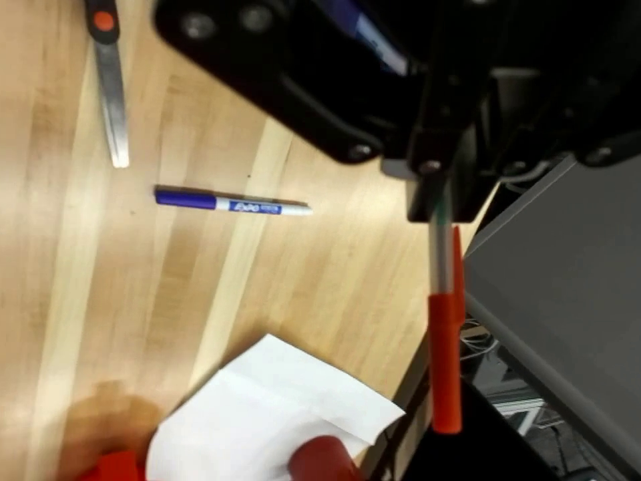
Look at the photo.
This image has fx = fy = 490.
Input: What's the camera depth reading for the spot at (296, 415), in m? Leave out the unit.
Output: 0.408
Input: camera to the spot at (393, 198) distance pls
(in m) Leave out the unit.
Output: 0.339
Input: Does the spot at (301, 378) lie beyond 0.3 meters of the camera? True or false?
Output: true
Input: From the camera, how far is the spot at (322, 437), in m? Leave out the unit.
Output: 0.429
